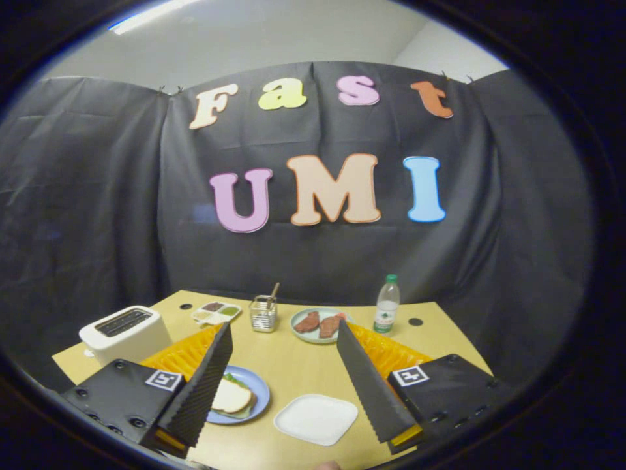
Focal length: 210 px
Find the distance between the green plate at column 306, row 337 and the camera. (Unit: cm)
Its depth is about 54.7 centimeters.
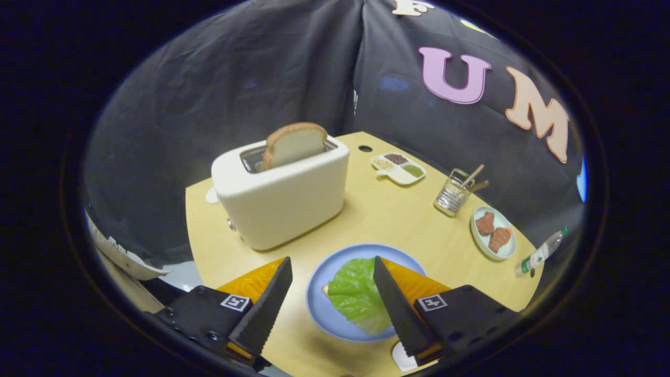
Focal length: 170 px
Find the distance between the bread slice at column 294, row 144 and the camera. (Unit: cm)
Its depth is about 21.0 centimeters.
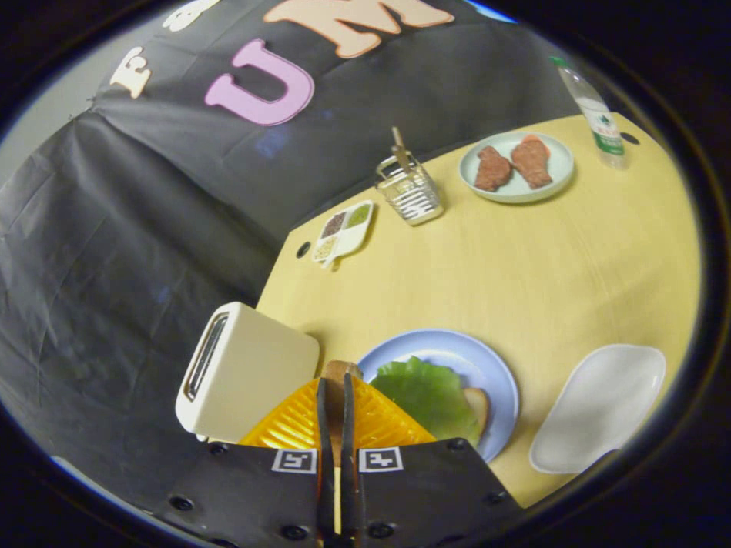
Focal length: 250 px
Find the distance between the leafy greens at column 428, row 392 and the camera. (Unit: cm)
Its depth is about 20.1 centimeters.
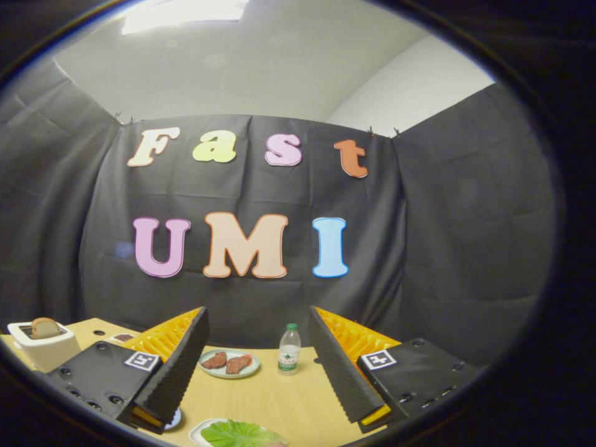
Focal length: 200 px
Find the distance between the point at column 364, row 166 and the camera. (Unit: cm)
Its depth is about 105.8 centimeters.
